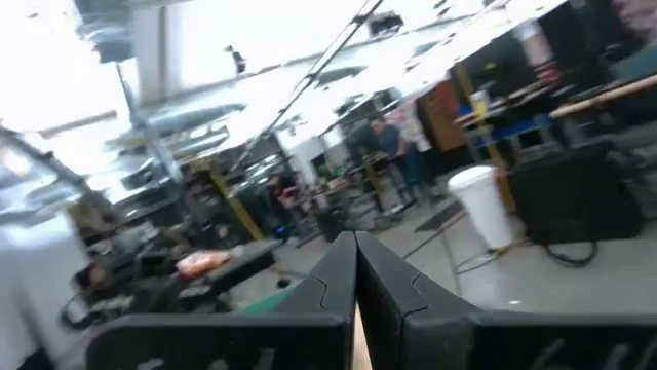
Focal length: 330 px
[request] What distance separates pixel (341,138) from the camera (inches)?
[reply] 200.9 inches
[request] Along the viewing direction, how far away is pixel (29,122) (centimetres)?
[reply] 373.2 centimetres
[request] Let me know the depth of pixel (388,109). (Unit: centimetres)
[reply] 493.1 centimetres
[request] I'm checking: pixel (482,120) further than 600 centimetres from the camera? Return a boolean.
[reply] false
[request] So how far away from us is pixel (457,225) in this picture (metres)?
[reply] 3.424 metres
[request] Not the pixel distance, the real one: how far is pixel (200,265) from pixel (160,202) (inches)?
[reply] 158.8 inches
